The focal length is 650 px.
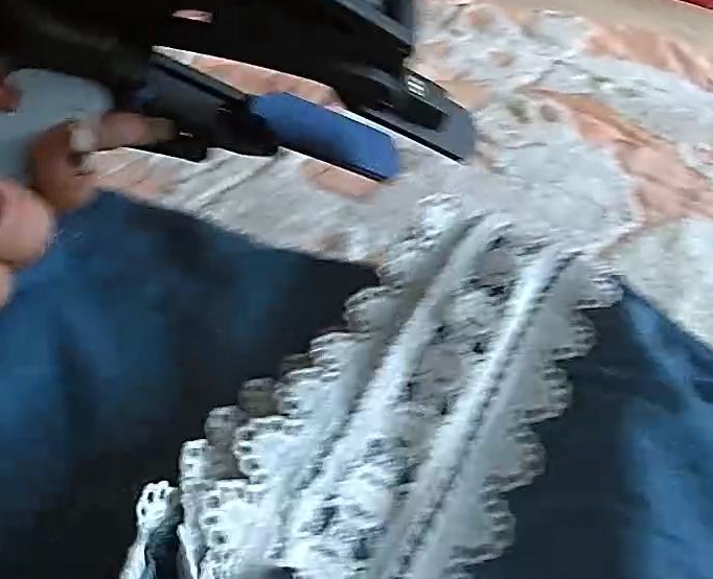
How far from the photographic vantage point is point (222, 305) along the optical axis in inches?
7.98

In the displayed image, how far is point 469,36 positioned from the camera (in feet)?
1.598

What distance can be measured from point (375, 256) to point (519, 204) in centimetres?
8.1

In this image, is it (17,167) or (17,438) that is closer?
(17,167)

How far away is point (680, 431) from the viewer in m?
0.162

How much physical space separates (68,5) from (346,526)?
0.414 ft

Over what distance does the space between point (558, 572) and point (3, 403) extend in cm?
16.2

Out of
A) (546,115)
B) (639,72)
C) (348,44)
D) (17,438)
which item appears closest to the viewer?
(348,44)

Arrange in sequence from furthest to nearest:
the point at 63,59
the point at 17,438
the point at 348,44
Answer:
the point at 17,438 → the point at 348,44 → the point at 63,59

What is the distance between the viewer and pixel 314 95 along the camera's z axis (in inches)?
14.48

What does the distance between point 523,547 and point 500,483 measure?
0.017 m

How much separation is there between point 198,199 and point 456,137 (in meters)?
0.144

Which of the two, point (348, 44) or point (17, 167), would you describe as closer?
point (17, 167)

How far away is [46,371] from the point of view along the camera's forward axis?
0.590ft

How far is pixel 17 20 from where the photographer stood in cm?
10.1

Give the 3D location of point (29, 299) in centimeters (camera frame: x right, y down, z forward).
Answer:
(-11.0, 0.0, 19.9)

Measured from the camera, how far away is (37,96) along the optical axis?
0.382 feet

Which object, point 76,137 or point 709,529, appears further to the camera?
point 709,529

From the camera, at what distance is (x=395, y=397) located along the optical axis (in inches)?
6.15

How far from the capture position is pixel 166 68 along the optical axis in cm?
18.0

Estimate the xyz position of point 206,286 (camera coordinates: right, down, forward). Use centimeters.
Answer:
(-4.9, -0.1, 21.0)

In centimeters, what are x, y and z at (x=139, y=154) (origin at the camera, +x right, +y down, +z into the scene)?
(-11.5, -7.8, 33.5)

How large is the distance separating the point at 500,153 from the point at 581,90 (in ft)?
0.518
